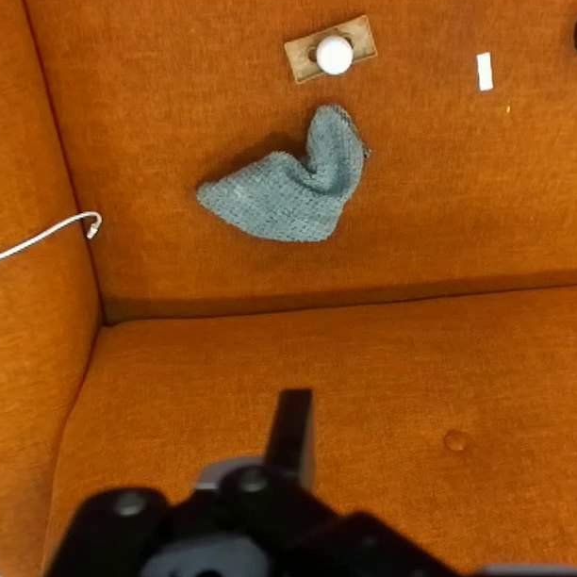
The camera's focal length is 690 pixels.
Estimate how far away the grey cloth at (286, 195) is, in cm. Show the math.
Real size: about 16.3 cm
Endpoints: (238, 228), (364, 145)
Size in pixels = sqrt((364 - 238)^2 + (228 - 145)^2) = 151 px
Depth = focal length * real size / size in pixels = 690 * 16.3 / 151 = 74.5 cm
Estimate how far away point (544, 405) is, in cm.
73.4
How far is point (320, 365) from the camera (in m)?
0.778
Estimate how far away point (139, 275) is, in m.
0.807
